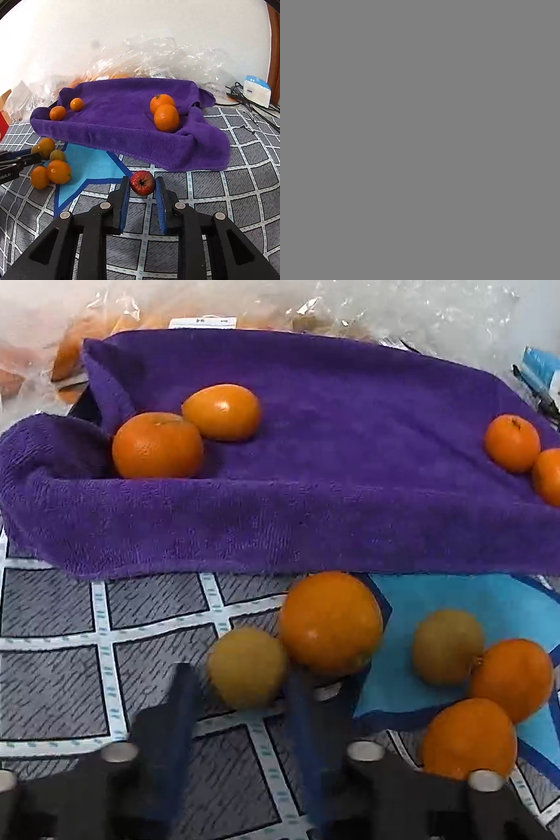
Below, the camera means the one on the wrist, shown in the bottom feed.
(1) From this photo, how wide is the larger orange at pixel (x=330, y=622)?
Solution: ~1.3 inches
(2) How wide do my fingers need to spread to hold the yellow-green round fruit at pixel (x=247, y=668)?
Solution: ~0.9 inches
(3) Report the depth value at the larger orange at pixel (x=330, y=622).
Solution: ~4.6 inches
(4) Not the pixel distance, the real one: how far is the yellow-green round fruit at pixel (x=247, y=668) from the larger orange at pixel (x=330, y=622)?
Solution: ~1.1 inches
